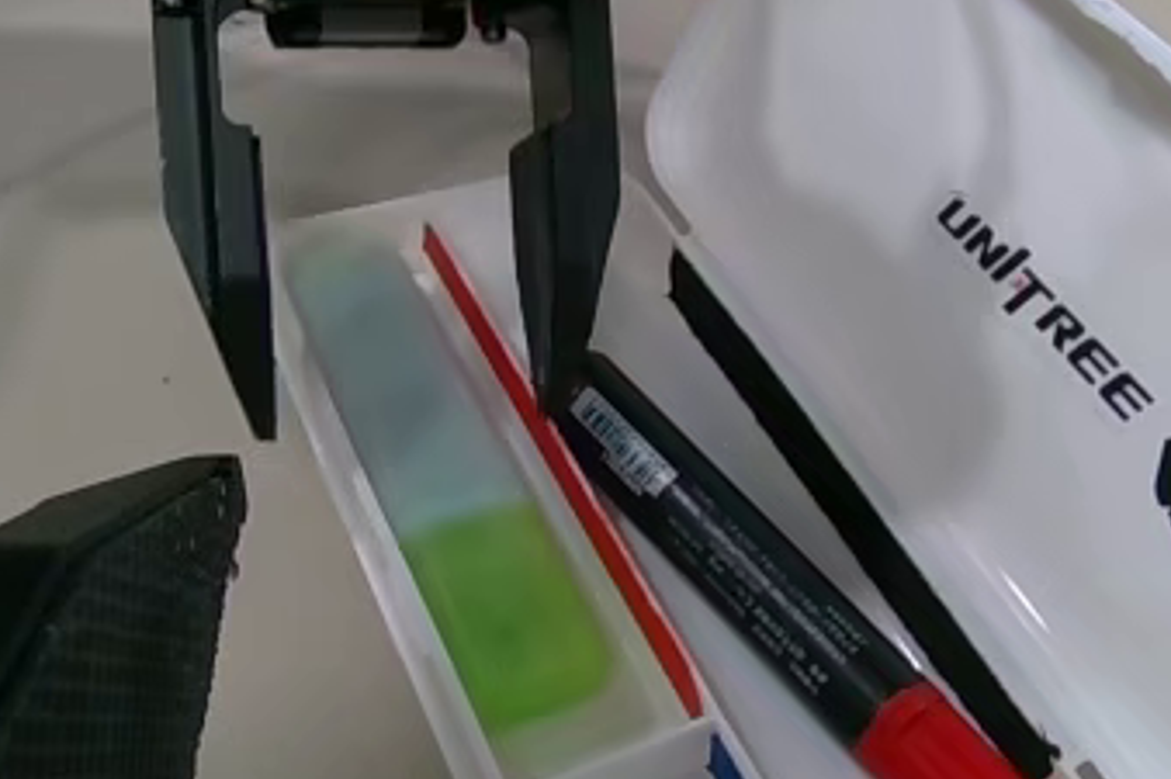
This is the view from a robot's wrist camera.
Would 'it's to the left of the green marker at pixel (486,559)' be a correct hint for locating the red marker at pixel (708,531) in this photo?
no
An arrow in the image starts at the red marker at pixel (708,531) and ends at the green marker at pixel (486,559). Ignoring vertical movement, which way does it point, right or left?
left
